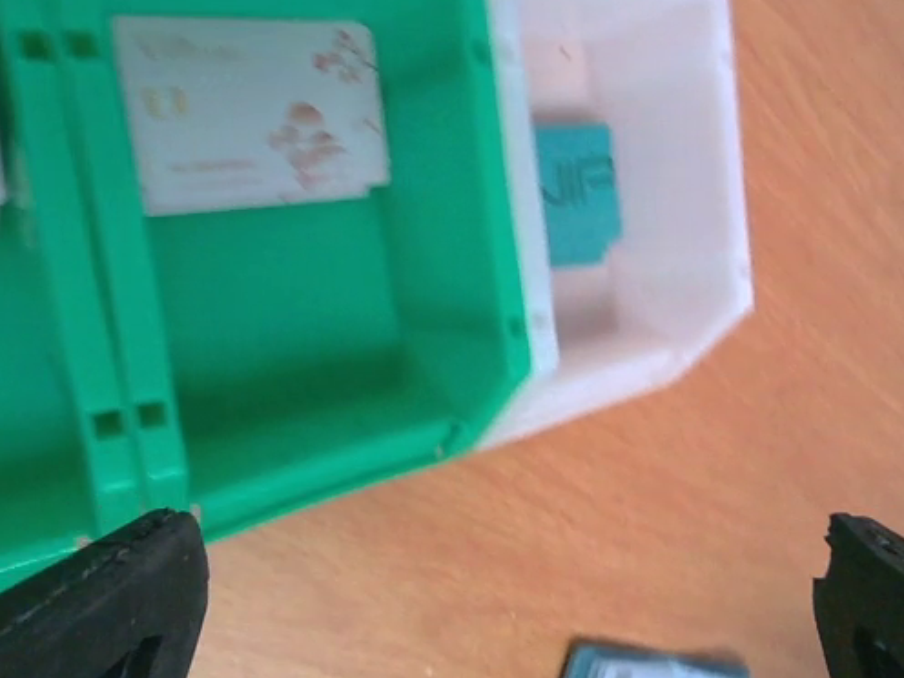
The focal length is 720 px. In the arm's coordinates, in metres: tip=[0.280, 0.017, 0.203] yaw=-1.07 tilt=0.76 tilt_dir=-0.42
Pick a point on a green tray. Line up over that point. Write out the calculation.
Green tray: at (325, 367)
Where the gripper would land: (181, 381)
Offset right in the picture ≈ 0.052 m
Offset up in the picture ≈ 0.002 m
Picture right, in the arm's axes = (cos(yaw), sin(yaw)) = (cos(-1.07), sin(-1.07)) = (0.480, -0.877)
Picture up, in the arm's axes = (-sin(yaw), cos(yaw)) = (0.877, 0.480)
Move = offset right × picture right + offset up × picture up = 0.052 × (0.480, -0.877) + 0.002 × (0.877, 0.480) = (0.027, -0.045) m
Target = tip + move = (0.280, 0.017) + (0.027, -0.045) = (0.307, -0.028) m
Distance to move = √(0.027² + (-0.045)²) = 0.052 m
Already lined up (within 0.02 m)? 0.052 ≥ 0.02, so no
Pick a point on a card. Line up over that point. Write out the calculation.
Card: at (252, 112)
Where the gripper would land: (181, 381)
Offset right in the picture ≈ 0.018 m
Offset up in the picture ≈ 0.094 m
Picture right, in the arm's axes = (cos(yaw), sin(yaw)) = (cos(-1.07), sin(-1.07)) = (0.480, -0.877)
Picture up, in the arm's axes = (-sin(yaw), cos(yaw)) = (0.877, 0.480)
Move = offset right × picture right + offset up × picture up = 0.018 × (0.480, -0.877) + 0.094 × (0.877, 0.480) = (0.091, 0.029) m
Target = tip + move = (0.280, 0.017) + (0.091, 0.029) = (0.371, 0.046) m
Distance to move = √(0.091² + 0.029²) = 0.096 m
Already lined up (within 0.02 m)? 0.096 ≥ 0.02, so no
